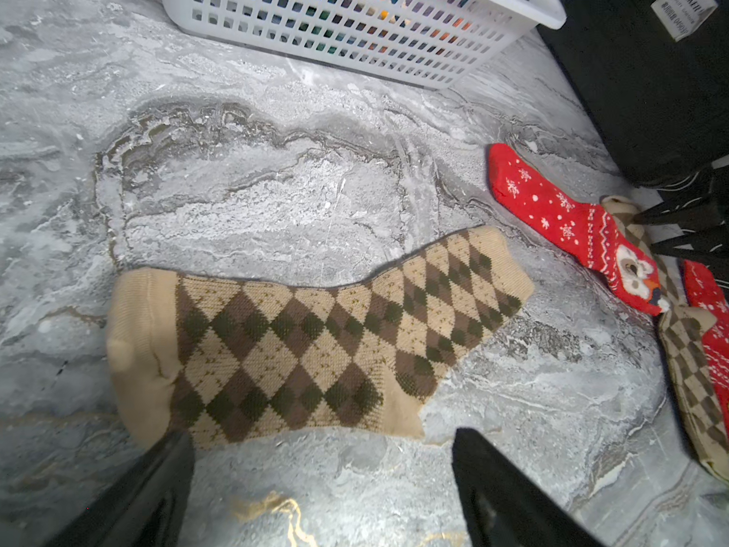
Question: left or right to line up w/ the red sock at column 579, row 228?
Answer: right

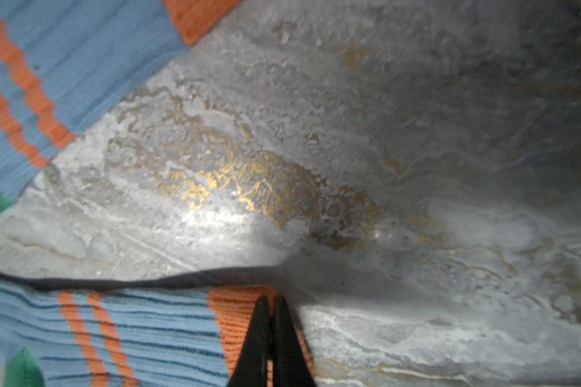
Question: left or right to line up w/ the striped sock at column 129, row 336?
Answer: left

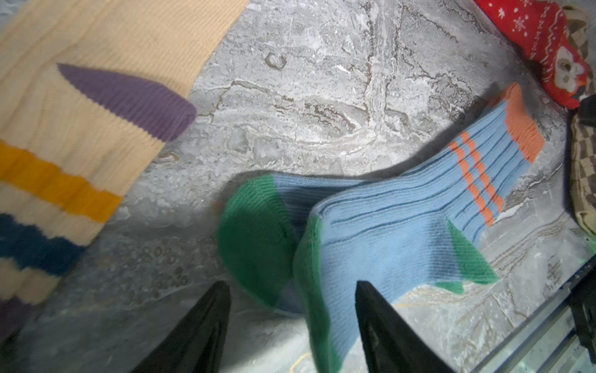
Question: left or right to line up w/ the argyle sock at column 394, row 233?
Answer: right

